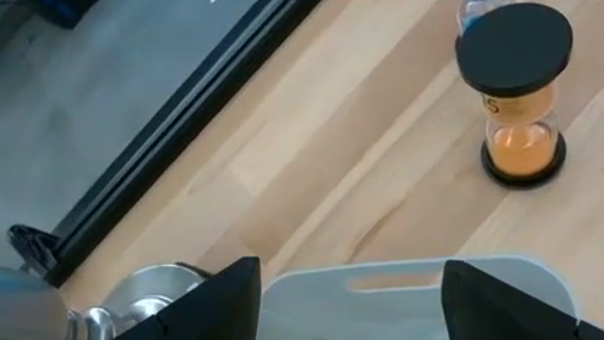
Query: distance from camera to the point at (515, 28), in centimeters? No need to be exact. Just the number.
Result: 21
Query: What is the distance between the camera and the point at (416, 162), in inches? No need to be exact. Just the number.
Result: 12
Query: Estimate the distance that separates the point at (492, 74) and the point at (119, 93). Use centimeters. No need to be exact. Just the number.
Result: 208
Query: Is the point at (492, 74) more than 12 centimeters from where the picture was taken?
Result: Yes.
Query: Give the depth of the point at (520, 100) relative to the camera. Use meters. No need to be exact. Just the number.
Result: 0.20
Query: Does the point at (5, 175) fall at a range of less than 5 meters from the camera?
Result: Yes.
